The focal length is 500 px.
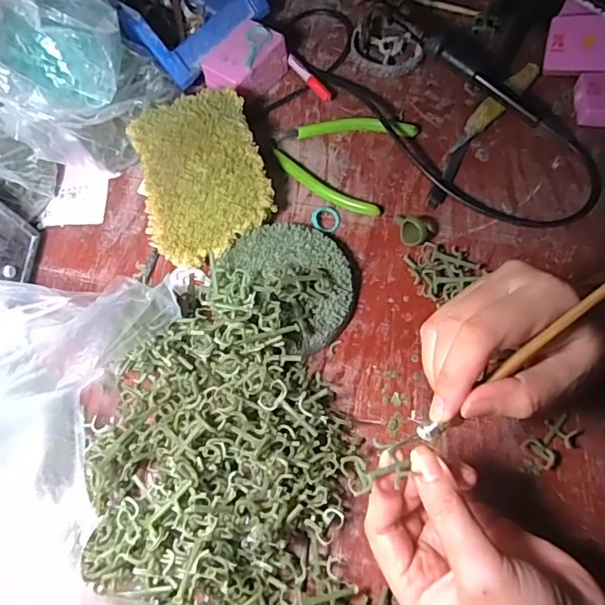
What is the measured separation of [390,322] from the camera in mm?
376

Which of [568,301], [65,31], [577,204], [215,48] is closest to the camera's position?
[568,301]

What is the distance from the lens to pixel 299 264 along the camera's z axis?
37.5 centimetres

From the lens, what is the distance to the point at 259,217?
1.277ft

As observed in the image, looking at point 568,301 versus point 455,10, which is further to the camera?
point 455,10

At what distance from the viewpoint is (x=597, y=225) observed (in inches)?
15.60

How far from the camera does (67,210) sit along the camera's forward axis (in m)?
0.431

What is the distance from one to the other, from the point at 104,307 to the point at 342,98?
291 millimetres

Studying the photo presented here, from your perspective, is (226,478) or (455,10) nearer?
(226,478)

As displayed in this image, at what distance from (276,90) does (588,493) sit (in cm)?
41.3

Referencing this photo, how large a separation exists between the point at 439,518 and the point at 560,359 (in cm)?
10.0

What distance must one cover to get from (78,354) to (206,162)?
0.580ft

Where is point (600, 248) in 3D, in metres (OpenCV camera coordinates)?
(0.229, -0.042, 0.388)

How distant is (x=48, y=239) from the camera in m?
0.422

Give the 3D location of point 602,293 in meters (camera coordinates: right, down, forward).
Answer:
(0.144, -0.004, 0.242)

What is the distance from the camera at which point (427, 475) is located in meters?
0.258

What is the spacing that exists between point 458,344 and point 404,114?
0.920 ft

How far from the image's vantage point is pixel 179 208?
0.382 metres

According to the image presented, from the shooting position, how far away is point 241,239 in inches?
15.29

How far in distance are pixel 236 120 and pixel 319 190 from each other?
86 millimetres

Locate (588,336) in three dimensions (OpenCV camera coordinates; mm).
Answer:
(145, 17, 256)

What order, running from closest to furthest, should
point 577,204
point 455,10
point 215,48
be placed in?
1. point 577,204
2. point 215,48
3. point 455,10

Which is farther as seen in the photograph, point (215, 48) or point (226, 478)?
point (215, 48)
